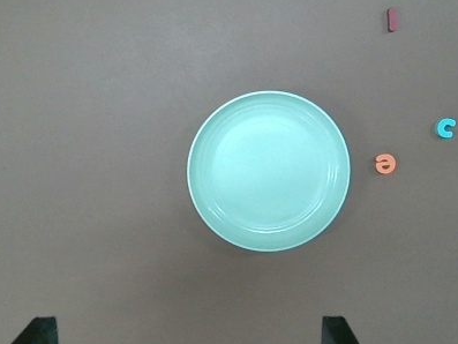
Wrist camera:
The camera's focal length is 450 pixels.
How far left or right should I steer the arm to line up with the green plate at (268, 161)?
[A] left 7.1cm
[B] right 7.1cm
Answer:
B
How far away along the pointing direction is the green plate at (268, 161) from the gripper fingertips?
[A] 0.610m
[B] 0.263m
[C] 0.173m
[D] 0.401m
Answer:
D
